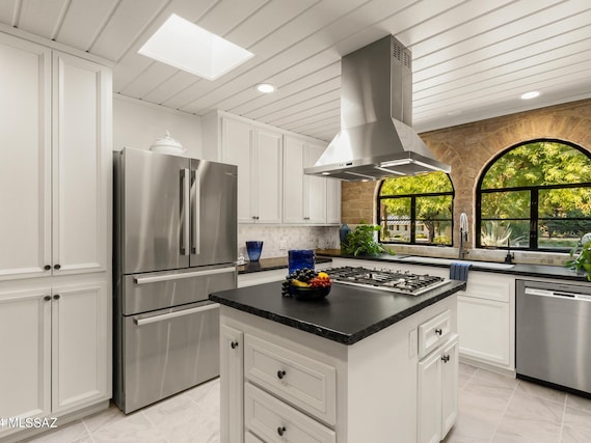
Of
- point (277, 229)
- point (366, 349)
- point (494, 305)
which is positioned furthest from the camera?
point (277, 229)

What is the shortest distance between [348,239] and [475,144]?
1.79 m

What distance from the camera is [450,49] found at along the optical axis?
2.09m

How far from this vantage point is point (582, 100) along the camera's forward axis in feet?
9.40

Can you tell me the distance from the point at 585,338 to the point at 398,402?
1.96 meters

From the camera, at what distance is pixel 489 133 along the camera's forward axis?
343 centimetres

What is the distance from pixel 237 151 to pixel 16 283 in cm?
214

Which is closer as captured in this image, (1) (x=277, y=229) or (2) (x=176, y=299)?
(2) (x=176, y=299)

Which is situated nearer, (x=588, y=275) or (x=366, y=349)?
(x=366, y=349)

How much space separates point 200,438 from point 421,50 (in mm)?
2876

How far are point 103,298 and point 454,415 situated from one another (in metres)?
2.48

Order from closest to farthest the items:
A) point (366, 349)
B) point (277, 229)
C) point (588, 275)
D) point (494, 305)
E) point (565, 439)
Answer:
point (366, 349) → point (565, 439) → point (588, 275) → point (494, 305) → point (277, 229)

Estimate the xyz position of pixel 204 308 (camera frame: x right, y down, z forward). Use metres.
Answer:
(-0.76, 0.72, 2.69)

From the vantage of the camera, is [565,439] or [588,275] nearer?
[565,439]

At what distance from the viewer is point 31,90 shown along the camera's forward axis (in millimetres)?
2020

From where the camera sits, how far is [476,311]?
294cm

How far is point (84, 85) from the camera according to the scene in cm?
222

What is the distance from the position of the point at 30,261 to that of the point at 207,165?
1.33 meters

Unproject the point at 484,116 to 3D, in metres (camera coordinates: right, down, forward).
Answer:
(2.00, -1.11, 3.41)

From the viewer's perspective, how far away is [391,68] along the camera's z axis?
1983 millimetres

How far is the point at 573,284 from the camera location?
2.45m

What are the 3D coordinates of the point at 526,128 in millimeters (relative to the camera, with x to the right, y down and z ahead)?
(2304, -934, 3208)

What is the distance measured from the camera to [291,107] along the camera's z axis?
321cm
